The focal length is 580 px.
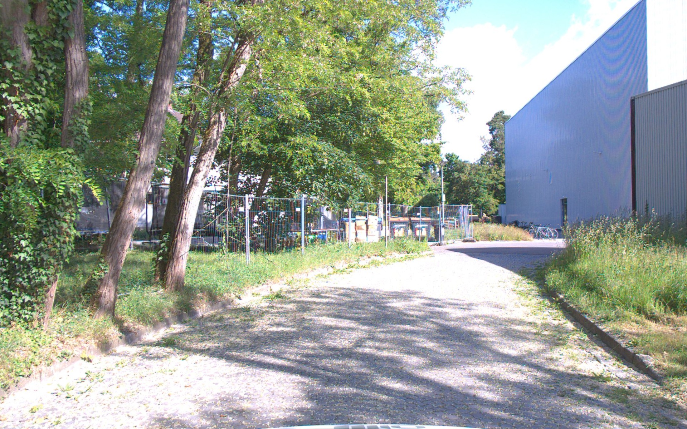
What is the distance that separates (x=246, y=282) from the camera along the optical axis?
39.0 ft

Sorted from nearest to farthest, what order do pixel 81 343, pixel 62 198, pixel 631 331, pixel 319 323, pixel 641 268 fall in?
1. pixel 62 198
2. pixel 81 343
3. pixel 631 331
4. pixel 319 323
5. pixel 641 268

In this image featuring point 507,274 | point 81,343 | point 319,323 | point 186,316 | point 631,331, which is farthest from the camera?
point 507,274

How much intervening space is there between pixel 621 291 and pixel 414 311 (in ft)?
10.4

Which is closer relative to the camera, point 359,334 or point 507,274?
point 359,334

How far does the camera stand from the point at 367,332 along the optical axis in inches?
306

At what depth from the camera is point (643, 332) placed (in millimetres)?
7121

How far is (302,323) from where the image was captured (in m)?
8.49

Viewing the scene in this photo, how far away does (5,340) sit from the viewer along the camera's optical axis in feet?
18.9

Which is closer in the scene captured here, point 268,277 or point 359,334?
point 359,334

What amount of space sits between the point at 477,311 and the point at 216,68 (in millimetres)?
5774

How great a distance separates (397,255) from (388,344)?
51.4 feet

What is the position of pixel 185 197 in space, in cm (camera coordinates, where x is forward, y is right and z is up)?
(948, -268, 21)

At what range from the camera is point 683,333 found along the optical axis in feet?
22.9

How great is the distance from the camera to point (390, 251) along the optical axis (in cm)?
2256

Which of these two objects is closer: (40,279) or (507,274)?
(40,279)

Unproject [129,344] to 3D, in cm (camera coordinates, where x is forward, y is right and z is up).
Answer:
(733, -279, -162)

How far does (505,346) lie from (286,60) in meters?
4.95

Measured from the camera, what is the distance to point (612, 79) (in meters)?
41.7

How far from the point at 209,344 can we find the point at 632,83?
126 ft

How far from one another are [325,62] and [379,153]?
3173 cm

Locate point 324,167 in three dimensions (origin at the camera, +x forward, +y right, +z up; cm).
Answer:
(1748, -75, 124)

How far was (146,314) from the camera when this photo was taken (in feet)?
25.8
